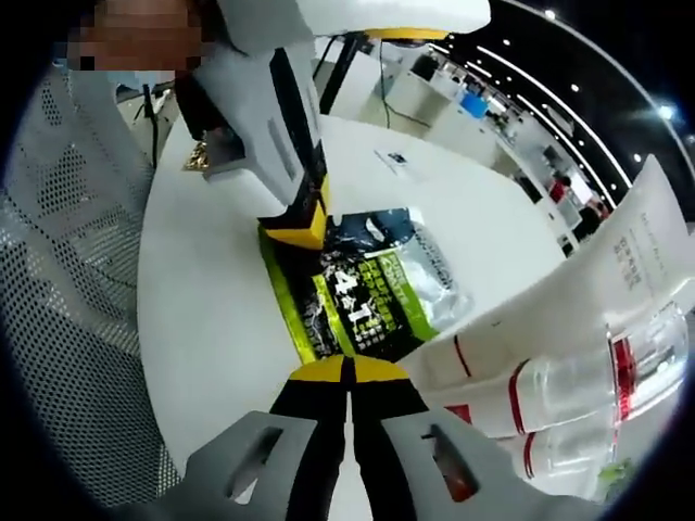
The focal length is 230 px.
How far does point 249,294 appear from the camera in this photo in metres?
0.122

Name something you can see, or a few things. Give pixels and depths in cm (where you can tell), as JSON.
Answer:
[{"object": "white bottle", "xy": [565, 309]}, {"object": "sachet", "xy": [364, 288], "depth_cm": 15.3}, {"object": "mesh chair", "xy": [65, 271]}]

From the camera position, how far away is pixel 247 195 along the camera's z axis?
0.069 meters

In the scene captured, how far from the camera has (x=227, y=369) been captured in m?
0.094

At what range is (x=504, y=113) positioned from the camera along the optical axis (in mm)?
3237

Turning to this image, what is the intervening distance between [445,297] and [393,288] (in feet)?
0.176

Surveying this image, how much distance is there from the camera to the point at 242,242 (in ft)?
0.450

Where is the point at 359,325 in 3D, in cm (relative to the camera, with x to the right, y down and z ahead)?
(0.6, 4.2, 13.7)

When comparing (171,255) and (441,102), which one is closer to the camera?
(171,255)

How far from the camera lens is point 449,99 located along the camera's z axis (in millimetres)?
2168

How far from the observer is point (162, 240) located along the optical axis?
0.111 meters

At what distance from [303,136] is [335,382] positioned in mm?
108

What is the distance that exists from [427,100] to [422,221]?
3.513m

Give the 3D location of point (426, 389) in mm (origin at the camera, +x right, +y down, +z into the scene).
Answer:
(51, 89, 129)

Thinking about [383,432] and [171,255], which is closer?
[383,432]

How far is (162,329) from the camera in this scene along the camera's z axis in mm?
88

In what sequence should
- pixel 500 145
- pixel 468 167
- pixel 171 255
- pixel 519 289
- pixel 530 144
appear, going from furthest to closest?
pixel 530 144, pixel 500 145, pixel 468 167, pixel 519 289, pixel 171 255

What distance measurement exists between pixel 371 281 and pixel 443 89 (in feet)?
11.209
